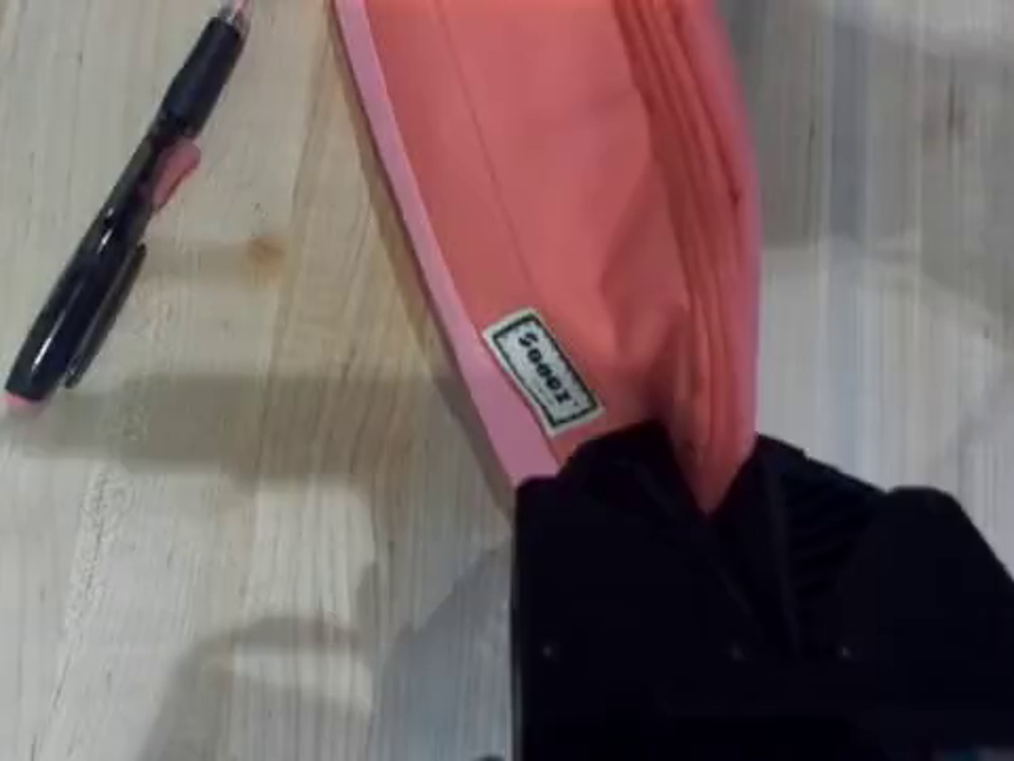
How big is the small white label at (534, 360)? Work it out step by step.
Physical size ≈ 3.3 cm
Endpoints: (506, 318), (577, 424)
Size in pixels = √((577 - 506)² + (424 - 318)²) = 128 px
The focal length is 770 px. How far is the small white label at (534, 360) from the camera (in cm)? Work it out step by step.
Depth = focal length × physical size / size in pixels = 770 × 3.3 / 128 = 19.9 cm
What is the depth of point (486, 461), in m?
0.25
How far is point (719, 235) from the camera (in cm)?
18.2
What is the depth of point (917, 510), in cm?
15.7
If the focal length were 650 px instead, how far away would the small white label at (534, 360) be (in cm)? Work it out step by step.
Depth = focal length × physical size / size in pixels = 650 × 3.3 / 128 = 16.8 cm
